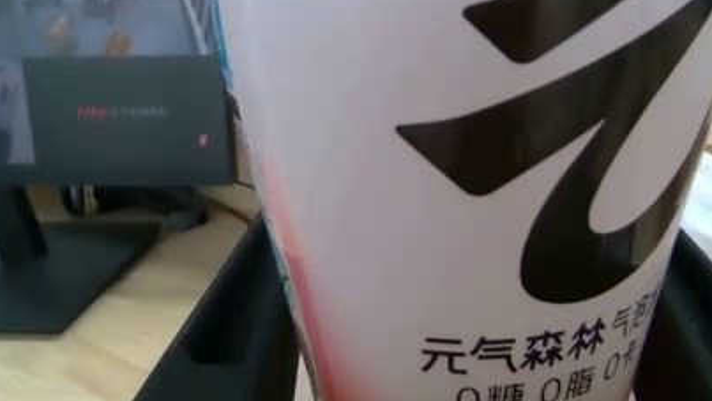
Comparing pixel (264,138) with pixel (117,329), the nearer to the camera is pixel (264,138).
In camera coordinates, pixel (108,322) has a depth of 48.1 centimeters.
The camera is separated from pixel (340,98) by 5.6 centimeters.
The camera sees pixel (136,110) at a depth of 46.6 centimeters.
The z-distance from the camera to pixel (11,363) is 44.7 centimeters.
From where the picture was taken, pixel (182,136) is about 46.2 centimeters away.
